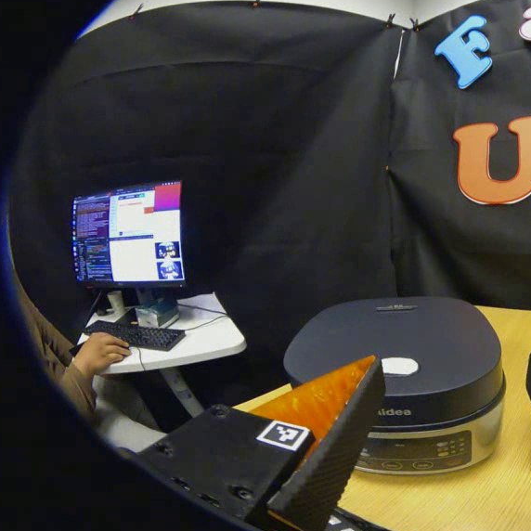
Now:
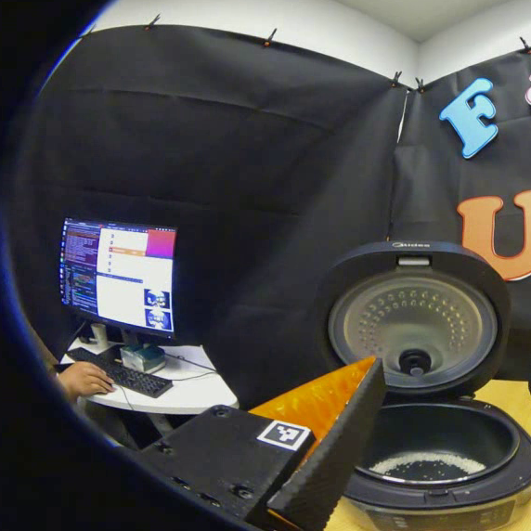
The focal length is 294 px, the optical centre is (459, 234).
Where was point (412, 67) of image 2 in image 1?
[407, 9]
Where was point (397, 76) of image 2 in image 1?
[391, 18]
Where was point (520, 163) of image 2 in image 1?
[514, 92]
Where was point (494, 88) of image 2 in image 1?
[488, 24]
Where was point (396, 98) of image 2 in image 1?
[391, 38]
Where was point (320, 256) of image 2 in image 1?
[321, 192]
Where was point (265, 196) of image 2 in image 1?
[265, 140]
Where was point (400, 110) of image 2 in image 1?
[395, 49]
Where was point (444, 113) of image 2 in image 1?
[439, 48]
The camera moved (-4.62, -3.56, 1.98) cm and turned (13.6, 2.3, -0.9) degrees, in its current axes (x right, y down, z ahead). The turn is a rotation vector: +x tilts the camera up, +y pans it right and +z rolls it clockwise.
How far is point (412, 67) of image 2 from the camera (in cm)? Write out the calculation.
Same point in image 1: (407, 9)
Lens distortion: too large to triangulate
Depth by eye: about 164.3 cm
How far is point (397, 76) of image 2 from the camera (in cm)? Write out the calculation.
Same point in image 1: (391, 18)
Lens distortion: too large to triangulate
Depth by eye: about 113.0 cm
